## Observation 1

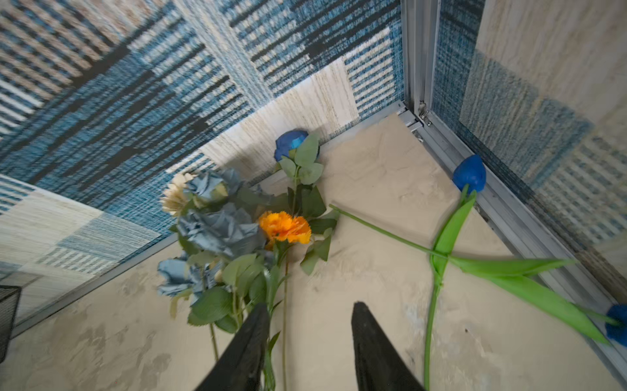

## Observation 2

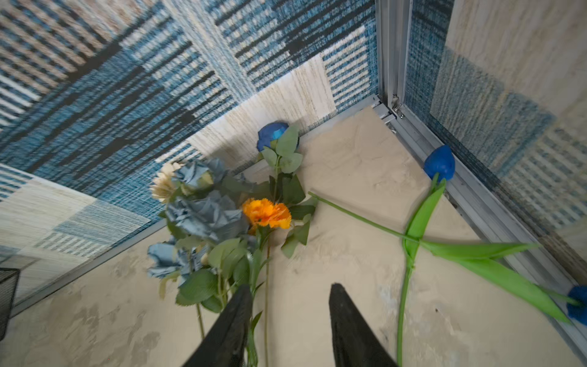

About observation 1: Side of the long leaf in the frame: right.
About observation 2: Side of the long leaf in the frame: right.
